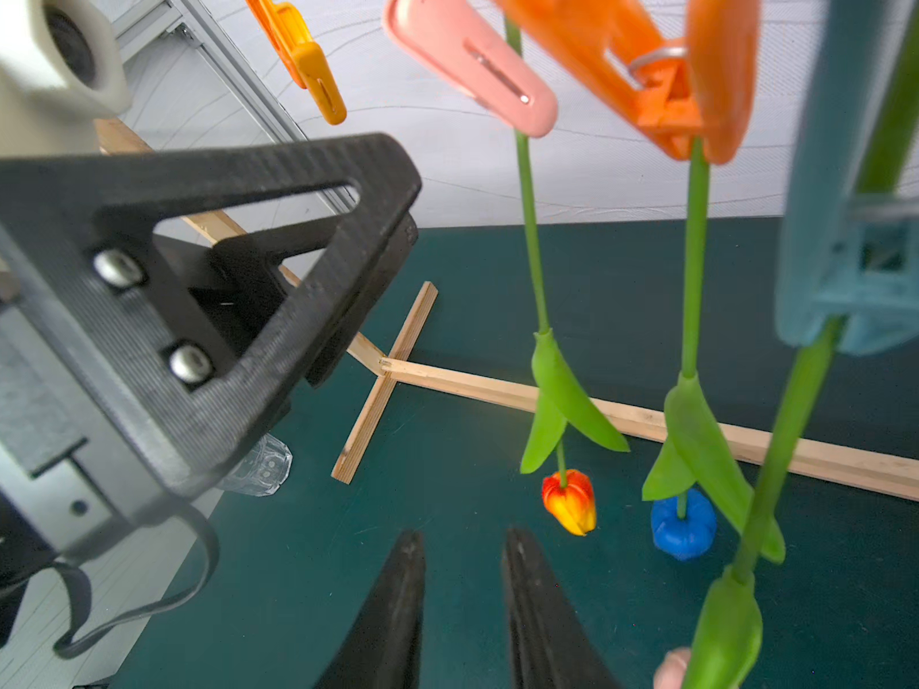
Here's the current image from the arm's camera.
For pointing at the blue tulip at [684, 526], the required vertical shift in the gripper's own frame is down.
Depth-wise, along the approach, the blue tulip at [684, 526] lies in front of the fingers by 13.7 centimetres.
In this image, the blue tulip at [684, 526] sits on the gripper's right.
